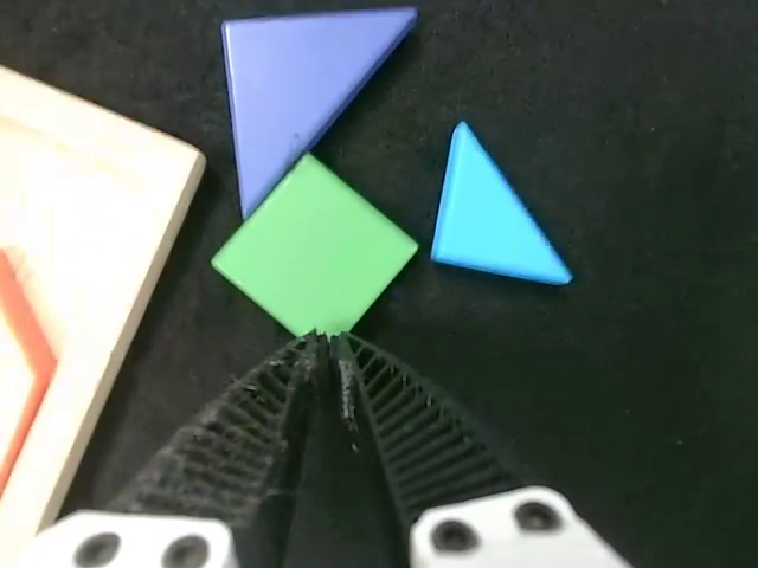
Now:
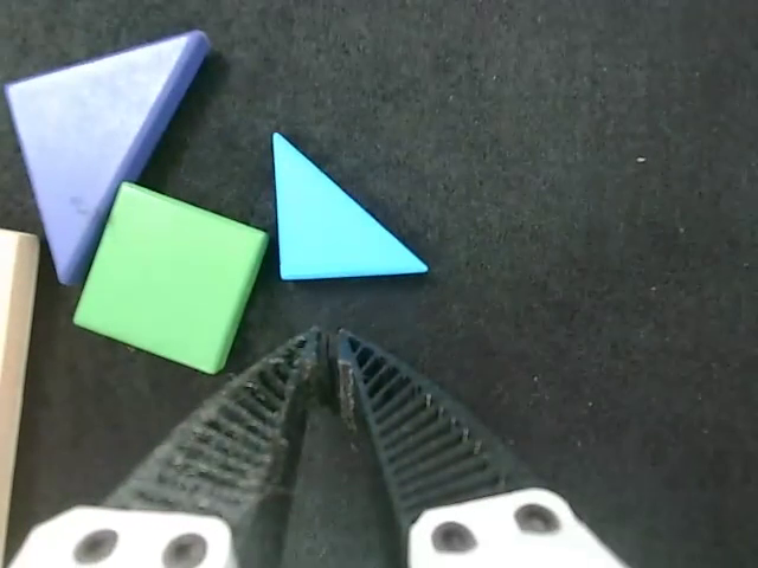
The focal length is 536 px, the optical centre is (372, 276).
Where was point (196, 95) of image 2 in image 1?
[385, 71]
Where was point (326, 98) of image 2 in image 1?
[503, 105]
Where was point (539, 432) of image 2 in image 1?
[626, 456]
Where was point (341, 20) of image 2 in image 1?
[533, 39]
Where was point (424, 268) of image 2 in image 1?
[567, 279]
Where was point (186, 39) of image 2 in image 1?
[400, 19]
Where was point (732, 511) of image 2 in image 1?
out of view
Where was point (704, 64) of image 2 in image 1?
out of view
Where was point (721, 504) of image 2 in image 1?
out of view
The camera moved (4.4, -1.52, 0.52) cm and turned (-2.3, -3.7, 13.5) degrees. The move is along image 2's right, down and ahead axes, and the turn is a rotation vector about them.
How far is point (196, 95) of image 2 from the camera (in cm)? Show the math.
In image 1: (385, 71)
Lens distortion: small
With the camera's turn undone = (385, 71) rotated by (2.3, 3.7, -13.5) degrees = (368, 45)
Shift in x = 368 - 196 = 172 px
Pixels from centre = 368 - 372 = -4 px
Depth = (focal length * move right - pixels from centre * move ahead) / shift = (536 * 4.4 - (-4) * 0.52) / 172 = (2358.4 - (-2.08)) / 172 = 2360.48 / 172 = 13.7 cm
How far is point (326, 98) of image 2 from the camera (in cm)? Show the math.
In image 1: (503, 105)
Lens distortion: small
With the camera's turn undone = (503, 105) rotated by (2.3, 3.7, -13.5) degrees = (494, 47)
Shift in x = 494 - 326 = 168 px
Pixels from centre = 494 - 372 = 122 px
Depth = (focal length * move right - pixels from centre * move ahead) / shift = (536 * 4.4 - 122 * 0.52) / 168 = (2358.4 - 63.44) / 168 = 2294.96 / 168 = 13.7 cm
